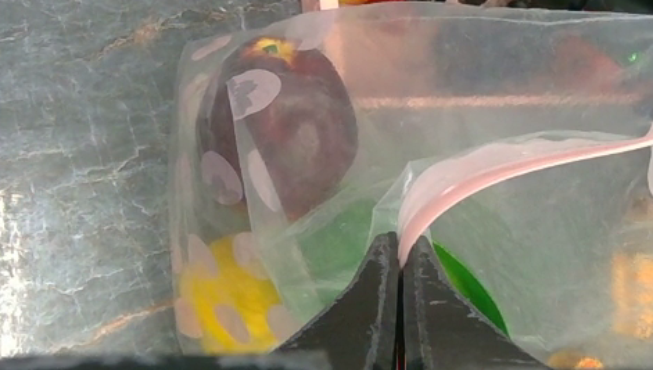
Q: Depth of the spot at pixel [14, 298] from the viewer, in centimetres? Answer in JSON.
A: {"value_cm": 36.3}
Q: How far are the spot at pixel [171, 38] and the spot at pixel [416, 237] from each other, in centimetres? Answer in JSON.
A: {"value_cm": 30.5}
Q: Give me the direct distance from the spot at pixel [168, 288] to the spot at pixel [28, 197]. Use centimetres. Answer in JSON.
A: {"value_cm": 9.5}
